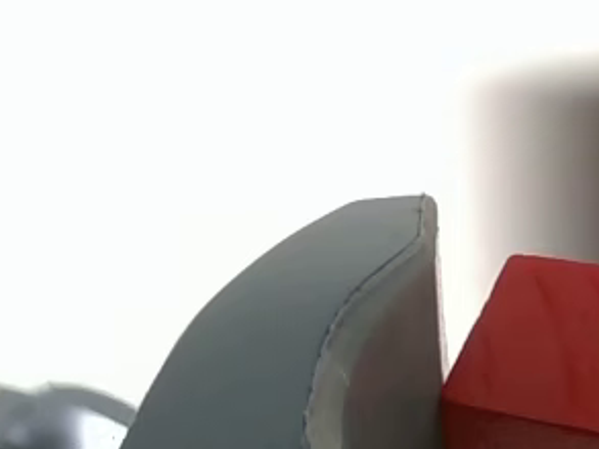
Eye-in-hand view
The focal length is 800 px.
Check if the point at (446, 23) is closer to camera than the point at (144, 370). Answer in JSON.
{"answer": true}
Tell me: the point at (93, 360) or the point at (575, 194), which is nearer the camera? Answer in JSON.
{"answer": "point at (575, 194)"}
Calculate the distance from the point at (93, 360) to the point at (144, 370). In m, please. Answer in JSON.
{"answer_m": 0.027}
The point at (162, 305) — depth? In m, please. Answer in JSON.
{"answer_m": 0.303}
